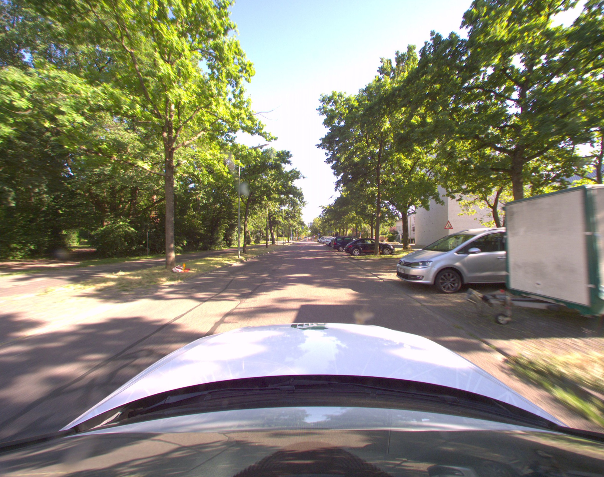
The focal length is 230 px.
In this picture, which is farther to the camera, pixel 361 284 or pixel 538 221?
pixel 361 284

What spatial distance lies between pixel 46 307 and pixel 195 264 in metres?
7.31

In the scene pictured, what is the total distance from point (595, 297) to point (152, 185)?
1813 cm

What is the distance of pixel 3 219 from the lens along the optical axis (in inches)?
688

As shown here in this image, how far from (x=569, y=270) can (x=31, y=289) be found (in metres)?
13.0

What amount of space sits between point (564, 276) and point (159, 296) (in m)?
8.84

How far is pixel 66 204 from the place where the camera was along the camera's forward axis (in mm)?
25484

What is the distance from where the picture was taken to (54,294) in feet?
20.6

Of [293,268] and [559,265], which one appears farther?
[293,268]

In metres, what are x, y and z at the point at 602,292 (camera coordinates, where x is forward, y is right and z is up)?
(3.37, 4.41, -0.81)

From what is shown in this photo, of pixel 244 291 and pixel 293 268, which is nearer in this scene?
pixel 244 291

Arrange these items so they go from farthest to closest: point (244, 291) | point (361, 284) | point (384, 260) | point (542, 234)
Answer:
point (384, 260) > point (361, 284) > point (244, 291) > point (542, 234)

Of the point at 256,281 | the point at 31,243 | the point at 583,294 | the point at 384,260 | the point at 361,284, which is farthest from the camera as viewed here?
the point at 31,243

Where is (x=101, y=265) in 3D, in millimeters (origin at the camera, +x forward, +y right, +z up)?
(11966, -10854, -1486)

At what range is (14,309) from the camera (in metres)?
5.06

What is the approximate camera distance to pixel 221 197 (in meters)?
22.4

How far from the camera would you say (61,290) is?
6717mm

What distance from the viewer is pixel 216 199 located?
22.8 metres

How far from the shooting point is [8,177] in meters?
10.0

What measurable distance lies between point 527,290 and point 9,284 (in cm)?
1426

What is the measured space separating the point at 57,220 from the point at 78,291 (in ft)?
92.1

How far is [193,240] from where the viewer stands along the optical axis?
88.8ft

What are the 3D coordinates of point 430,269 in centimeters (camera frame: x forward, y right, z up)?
(611, 337, -87)
